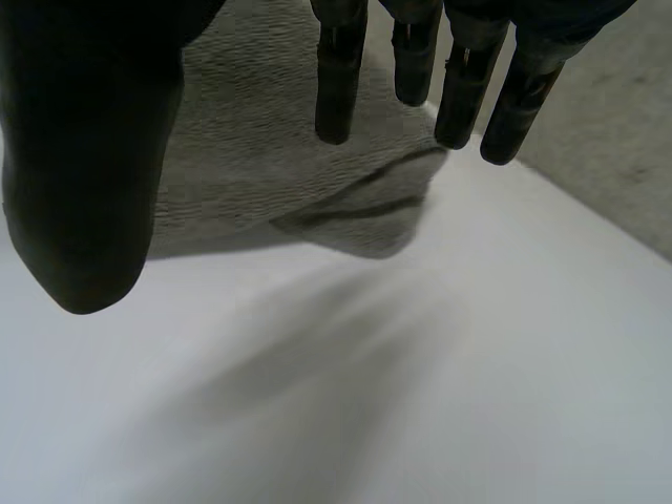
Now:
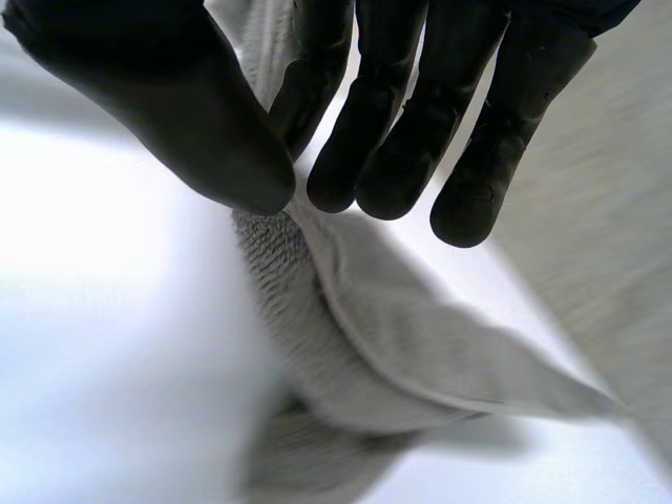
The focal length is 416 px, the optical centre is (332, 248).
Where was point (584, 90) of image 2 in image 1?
out of view
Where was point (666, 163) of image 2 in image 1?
out of view
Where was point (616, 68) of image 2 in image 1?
out of view
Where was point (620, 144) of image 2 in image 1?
out of view
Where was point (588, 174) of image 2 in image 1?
out of view
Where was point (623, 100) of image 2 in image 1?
out of view
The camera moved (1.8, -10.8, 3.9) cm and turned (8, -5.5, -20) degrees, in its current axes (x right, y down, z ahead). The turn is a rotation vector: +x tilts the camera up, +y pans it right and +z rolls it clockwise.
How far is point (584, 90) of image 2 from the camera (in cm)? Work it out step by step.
In image 1: out of view, so can't triangulate
Depth by eye: about 62.0 cm
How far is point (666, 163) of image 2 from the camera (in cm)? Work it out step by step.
In image 1: out of view, so can't triangulate
Depth by eye: about 53.6 cm
